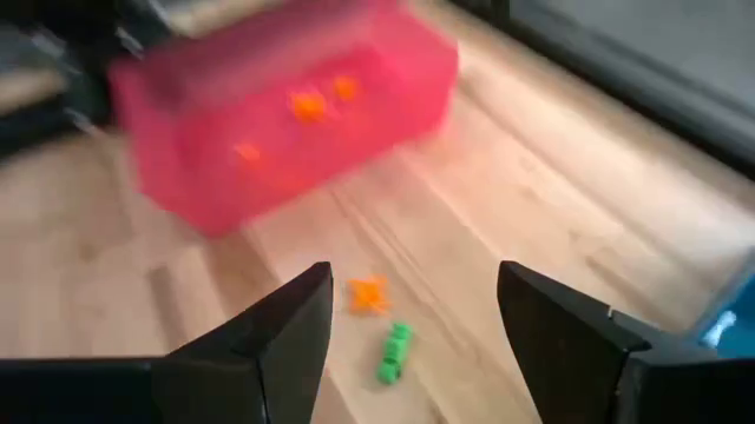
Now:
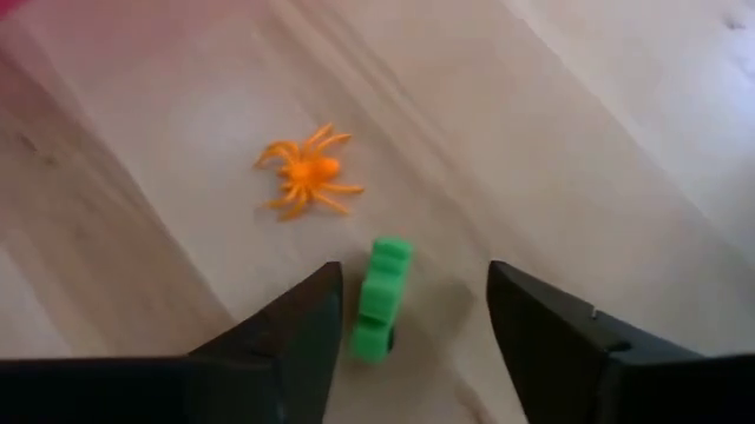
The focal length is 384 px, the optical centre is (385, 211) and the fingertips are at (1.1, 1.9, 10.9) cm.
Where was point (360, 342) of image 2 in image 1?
[383, 370]
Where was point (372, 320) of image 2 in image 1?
[389, 359]
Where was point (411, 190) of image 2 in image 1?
[415, 306]
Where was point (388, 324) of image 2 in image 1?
[397, 362]
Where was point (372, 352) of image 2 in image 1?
[389, 376]
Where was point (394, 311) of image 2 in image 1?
[400, 357]
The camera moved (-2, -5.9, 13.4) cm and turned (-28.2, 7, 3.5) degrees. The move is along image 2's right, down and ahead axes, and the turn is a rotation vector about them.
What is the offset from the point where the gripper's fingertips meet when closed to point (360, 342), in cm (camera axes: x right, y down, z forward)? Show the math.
Same point in image 1: (383, 370)
Lens distortion: small
Corrected for the turn = (383, 370) rotated by (28.2, -7, -3.5) degrees = (340, 174)
Parallax in y = 174 - 342 = -168 px
Pixels from centre = 174 - 211 = -37 px
Depth = (focal length × move down - pixels from centre × move ahead) / parallax = (384 × (-5.9) - (-37) × 13.4) / (-168) = (-2265.6 - (-495.8)) / (-168) = -1769.8 / (-168) = 10.5 cm
Right of the camera = (x - centre x) × depth / focal length = (360 - 385) × 10.5 / 384 = -0.7 cm
Down from the camera = (y - centre y) × depth / focal length = (342 - 211) × 10.5 / 384 = 3.6 cm
From the fingertips = (right, down, depth) - fingertips = (-0.7, 3.6, 10.5) - (1.1, 1.9, 10.9) = (-1.8, 1.7, -0.4) cm
Between the fingers? maybe
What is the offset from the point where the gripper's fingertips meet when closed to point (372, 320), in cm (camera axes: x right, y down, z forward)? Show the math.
Same point in image 1: (389, 359)
Lens distortion: small
Corrected for the turn = (389, 359) rotated by (28.2, -7, -3.5) degrees = (345, 164)
Parallax in y = 164 - 320 = -156 px
Pixels from centre = 164 - 211 = -47 px
Depth = (focal length × move down - pixels from centre × move ahead) / parallax = (384 × (-5.9) - (-47) × 13.4) / (-156) = (-2265.6 - (-629.8)) / (-156) = -1635.8 / (-156) = 10.5 cm
Right of the camera = (x - centre x) × depth / focal length = (372 - 385) × 10.5 / 384 = -0.4 cm
Down from the camera = (y - centre y) × depth / focal length = (320 - 211) × 10.5 / 384 = 3.0 cm
From the fingertips = (right, down, depth) - fingertips = (-0.4, 3.0, 10.5) - (1.1, 1.9, 10.9) = (-1.5, 1.1, -0.4) cm
Between the fingers? yes
